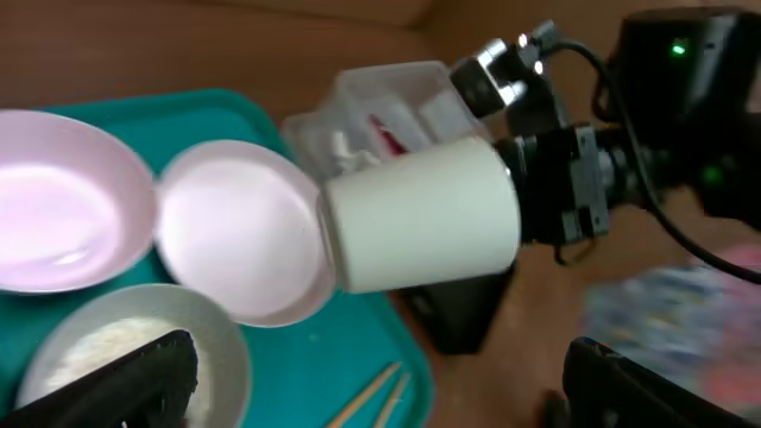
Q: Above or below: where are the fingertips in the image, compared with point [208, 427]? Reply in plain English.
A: The fingertips appear above point [208, 427] in the image.
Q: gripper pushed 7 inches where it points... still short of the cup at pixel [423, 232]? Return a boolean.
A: False
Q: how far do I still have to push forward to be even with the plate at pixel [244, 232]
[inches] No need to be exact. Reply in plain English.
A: Only counting the approach direction, the plate at pixel [244, 232] is forward of the fingertip plane by 10 inches.
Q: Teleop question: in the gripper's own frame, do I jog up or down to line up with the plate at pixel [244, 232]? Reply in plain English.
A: To aim directly at the plate at pixel [244, 232], the end effector must shift, in its own frame, down.
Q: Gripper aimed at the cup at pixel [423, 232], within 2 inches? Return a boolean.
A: True
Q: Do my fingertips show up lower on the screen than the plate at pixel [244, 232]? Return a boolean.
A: True.
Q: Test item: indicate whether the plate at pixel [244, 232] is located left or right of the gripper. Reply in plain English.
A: Compared with the jaws, the plate at pixel [244, 232] is off to the left.
